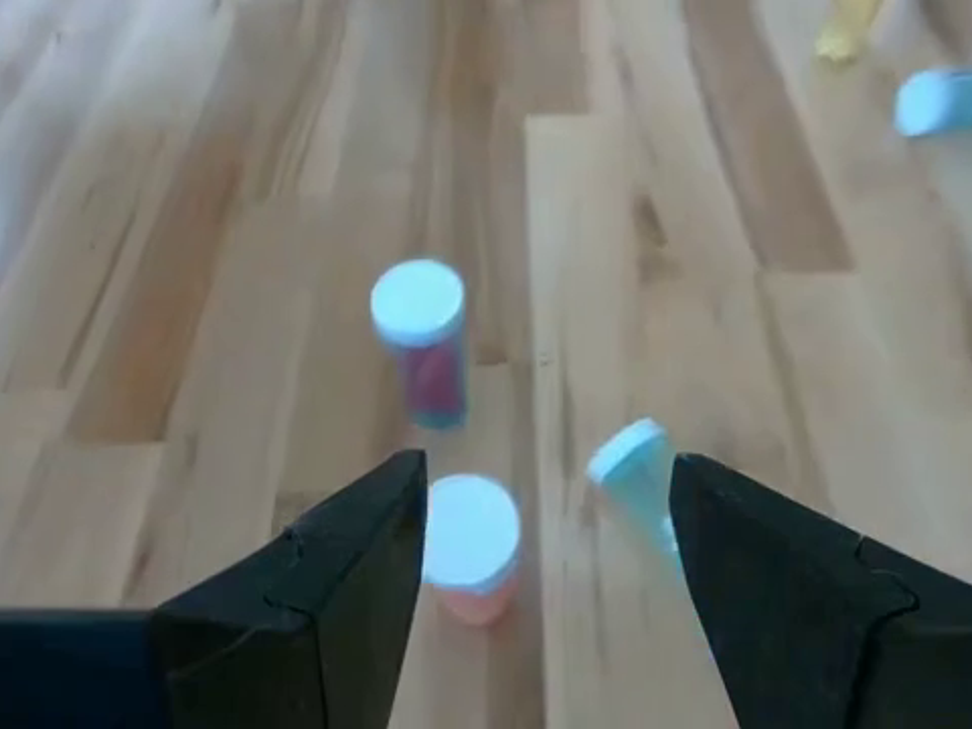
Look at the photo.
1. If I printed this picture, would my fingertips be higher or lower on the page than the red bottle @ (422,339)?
The fingertips are lower in the picture.
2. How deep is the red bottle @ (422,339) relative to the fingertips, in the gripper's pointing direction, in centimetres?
Estimated 7.9 centimetres.
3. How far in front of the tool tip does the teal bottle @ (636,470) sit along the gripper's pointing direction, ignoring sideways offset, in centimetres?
Approximately 8.5 centimetres.
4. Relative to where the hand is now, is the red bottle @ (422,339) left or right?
Left, that's it.
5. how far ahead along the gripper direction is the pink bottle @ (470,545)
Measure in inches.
1.2 inches.
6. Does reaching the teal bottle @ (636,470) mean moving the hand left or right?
right
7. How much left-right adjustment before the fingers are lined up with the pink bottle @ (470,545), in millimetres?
Should be 17 millimetres left.
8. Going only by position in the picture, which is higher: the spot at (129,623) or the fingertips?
In the picture, the fingertips appear higher than the spot at (129,623).
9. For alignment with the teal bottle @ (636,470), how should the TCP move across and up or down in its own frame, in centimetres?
It's 3.1 centimetres right and 4.4 centimetres down in the gripper's frame.
